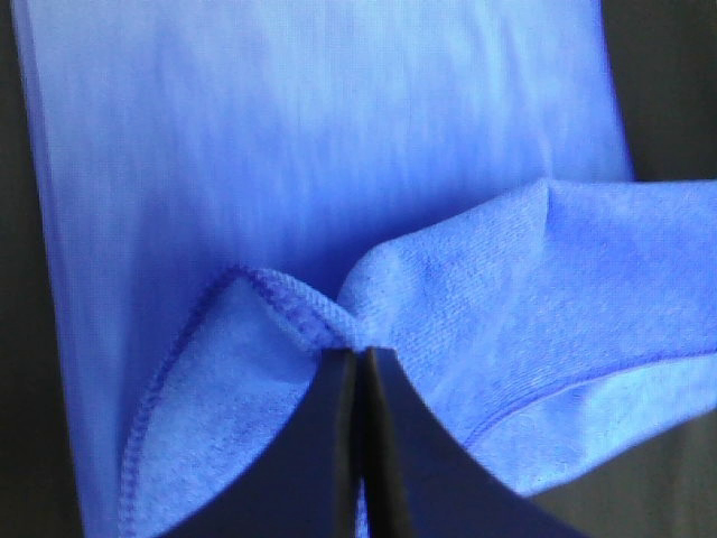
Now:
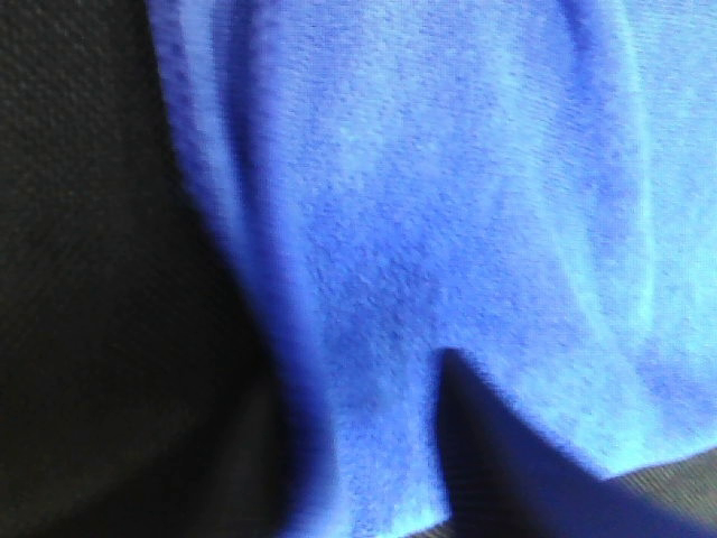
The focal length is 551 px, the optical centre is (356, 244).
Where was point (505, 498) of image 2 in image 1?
on the gripper
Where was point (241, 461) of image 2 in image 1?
on the gripper
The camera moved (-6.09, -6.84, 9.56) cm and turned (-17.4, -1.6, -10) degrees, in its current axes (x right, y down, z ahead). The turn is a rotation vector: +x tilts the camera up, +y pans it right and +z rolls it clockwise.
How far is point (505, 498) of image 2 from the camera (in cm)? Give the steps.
Same point in image 1: it moves with the camera, so can't triangulate
Estimated depth ≈ 7.4 cm
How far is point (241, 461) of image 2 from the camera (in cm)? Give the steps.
Same point in image 1: it moves with the camera, so can't triangulate
Estimated depth ≈ 8.4 cm
